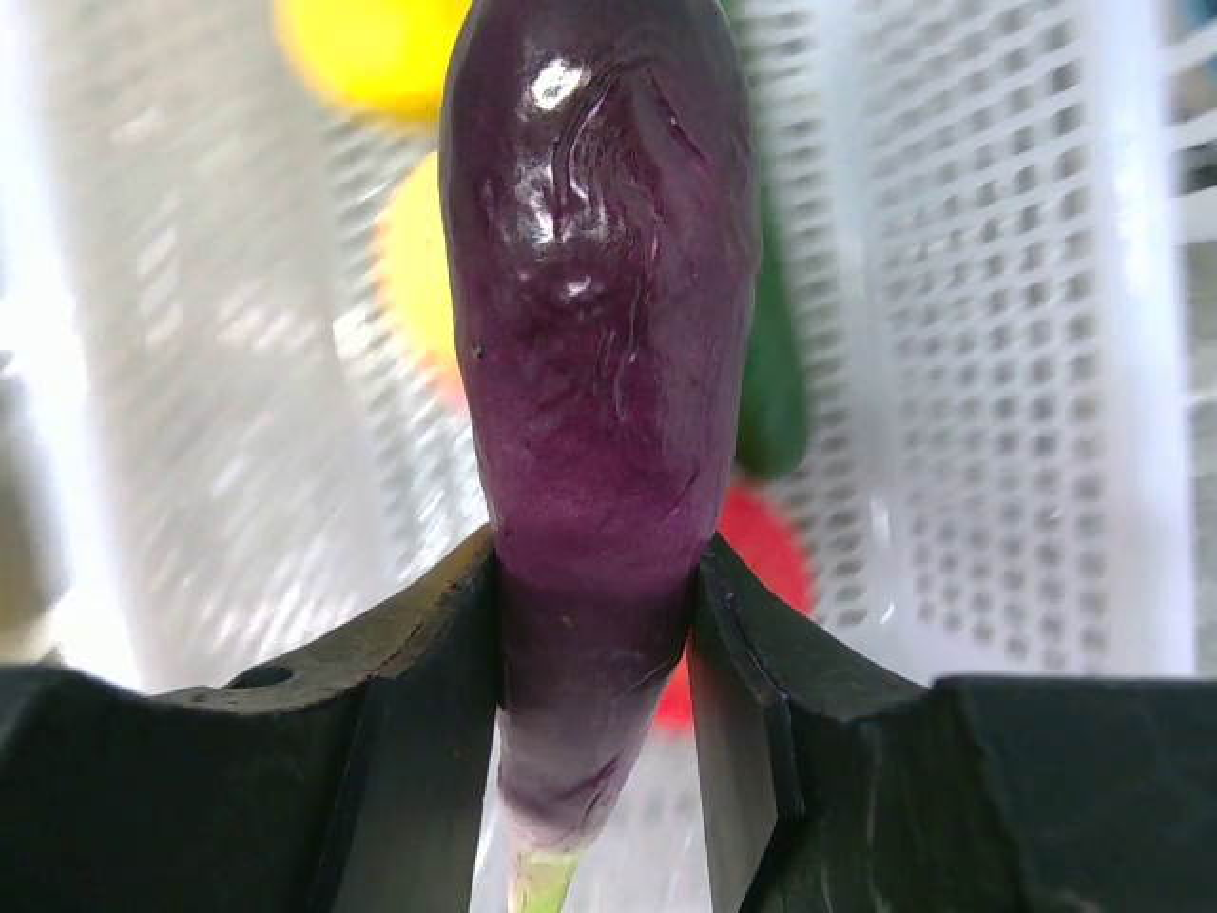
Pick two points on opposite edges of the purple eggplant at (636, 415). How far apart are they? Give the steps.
Real size ~ 3.8 cm
Edges: (474, 429), (739, 407)
Size in the image = sqrt((739 - 474)**2 + (429 - 407)**2) = 266 px
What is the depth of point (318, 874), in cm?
6.2
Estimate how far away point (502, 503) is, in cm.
10.9
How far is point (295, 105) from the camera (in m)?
0.261
